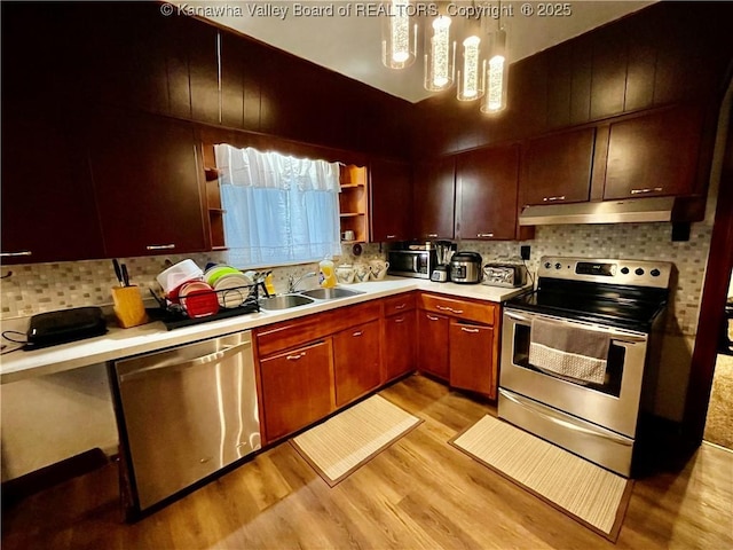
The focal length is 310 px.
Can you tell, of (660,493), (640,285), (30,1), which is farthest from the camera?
(640,285)

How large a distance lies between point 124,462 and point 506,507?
1.88 metres

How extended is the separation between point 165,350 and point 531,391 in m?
2.19

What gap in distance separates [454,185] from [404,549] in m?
2.51

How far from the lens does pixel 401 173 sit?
9.78ft

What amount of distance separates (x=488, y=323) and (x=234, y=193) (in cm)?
208

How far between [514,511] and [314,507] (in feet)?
3.29

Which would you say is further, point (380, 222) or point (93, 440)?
point (380, 222)

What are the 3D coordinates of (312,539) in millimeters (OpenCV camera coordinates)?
(-250, 1215, 1419)

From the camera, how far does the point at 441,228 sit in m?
2.87

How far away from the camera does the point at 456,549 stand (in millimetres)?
1356

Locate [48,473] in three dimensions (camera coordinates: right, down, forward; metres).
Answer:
(-1.78, 1.12, 1.73)

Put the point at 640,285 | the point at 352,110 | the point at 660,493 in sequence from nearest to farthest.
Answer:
1. the point at 660,493
2. the point at 640,285
3. the point at 352,110

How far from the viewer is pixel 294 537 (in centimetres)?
143

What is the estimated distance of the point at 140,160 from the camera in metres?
1.64

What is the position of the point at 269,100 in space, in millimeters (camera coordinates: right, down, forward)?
(-642, -1158, 2045)

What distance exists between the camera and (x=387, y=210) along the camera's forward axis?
290cm

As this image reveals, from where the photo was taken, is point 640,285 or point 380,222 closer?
point 640,285

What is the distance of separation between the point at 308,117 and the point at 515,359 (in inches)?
88.9

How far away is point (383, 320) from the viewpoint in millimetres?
2490

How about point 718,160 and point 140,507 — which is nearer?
point 140,507

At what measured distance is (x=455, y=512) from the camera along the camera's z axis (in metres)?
1.53

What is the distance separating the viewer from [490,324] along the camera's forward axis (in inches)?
89.0
